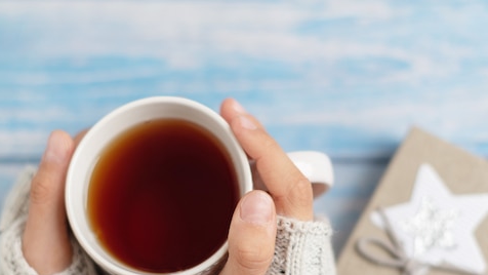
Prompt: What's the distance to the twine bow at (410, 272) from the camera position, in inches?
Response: about 19.0 inches

